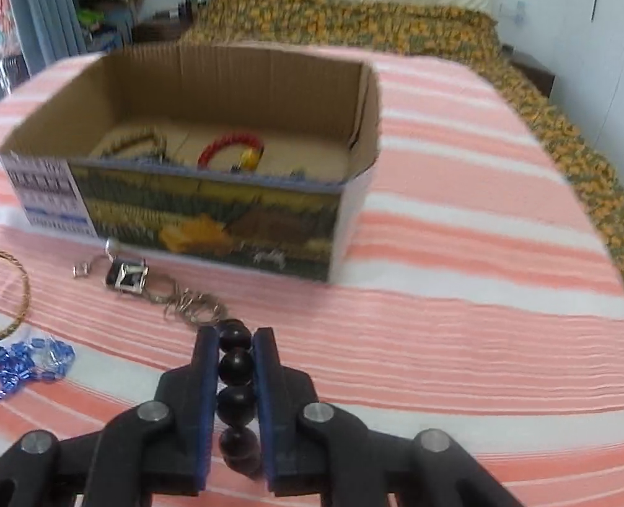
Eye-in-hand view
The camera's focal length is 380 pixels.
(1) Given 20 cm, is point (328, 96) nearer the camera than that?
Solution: No
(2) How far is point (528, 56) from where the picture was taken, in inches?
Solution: Close to 82.3 in.
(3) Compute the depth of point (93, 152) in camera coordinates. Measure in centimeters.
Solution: Approximately 35.2 cm.
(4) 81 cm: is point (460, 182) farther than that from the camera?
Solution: No
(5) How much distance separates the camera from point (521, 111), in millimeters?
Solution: Approximately 1257 mm.
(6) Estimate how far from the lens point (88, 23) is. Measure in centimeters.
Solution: That's 157.8 cm.
